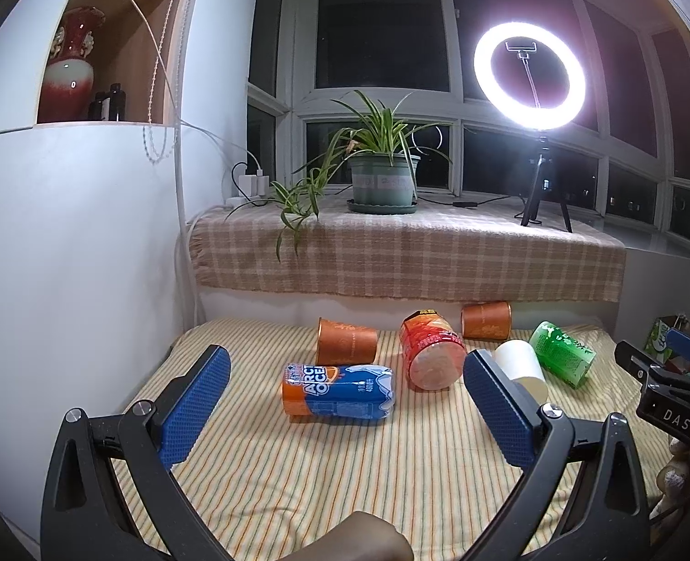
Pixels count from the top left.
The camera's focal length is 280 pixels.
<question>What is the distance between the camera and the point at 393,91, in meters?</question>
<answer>0.976 m</answer>
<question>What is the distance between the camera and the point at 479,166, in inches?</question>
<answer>42.3 in</answer>
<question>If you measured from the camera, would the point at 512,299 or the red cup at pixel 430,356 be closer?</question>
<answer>the red cup at pixel 430,356</answer>
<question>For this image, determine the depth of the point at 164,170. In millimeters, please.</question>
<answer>416 mm</answer>
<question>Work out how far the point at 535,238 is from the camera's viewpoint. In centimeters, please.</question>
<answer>41.8 cm</answer>
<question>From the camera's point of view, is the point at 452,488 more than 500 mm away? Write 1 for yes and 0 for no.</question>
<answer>0</answer>
